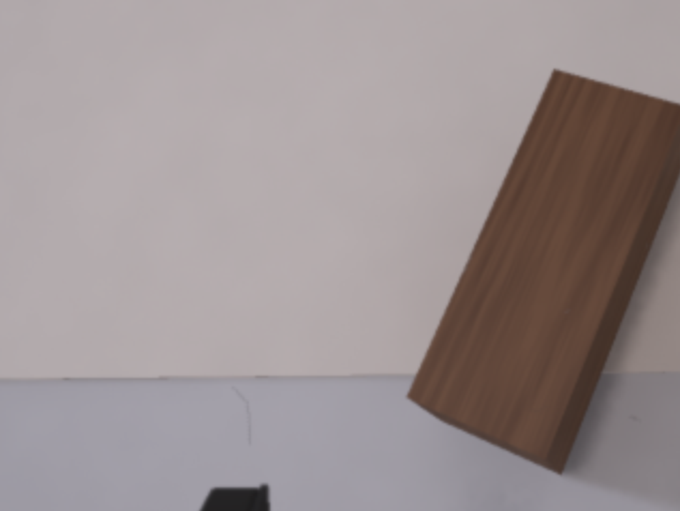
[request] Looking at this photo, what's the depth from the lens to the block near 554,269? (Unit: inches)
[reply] 8.0 in
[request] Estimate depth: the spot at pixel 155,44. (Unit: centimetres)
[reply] 31.3 cm
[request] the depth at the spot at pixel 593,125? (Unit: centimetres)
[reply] 21.1 cm
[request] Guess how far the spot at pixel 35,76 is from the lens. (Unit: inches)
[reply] 12.8 in
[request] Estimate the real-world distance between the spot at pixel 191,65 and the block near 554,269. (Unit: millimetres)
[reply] 159 mm
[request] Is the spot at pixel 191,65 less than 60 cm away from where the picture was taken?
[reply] yes
